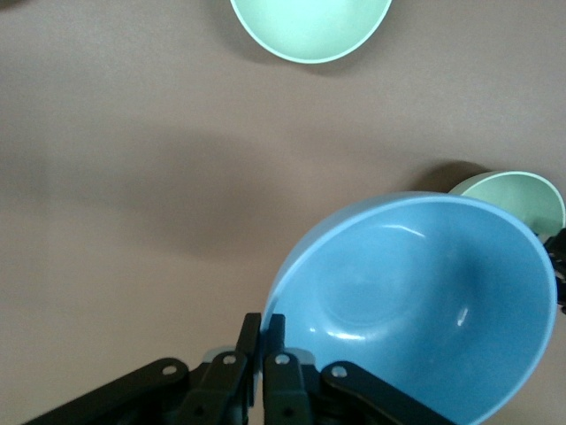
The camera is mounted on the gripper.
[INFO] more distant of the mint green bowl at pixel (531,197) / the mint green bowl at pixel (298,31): mint green bowl at pixel (531,197)
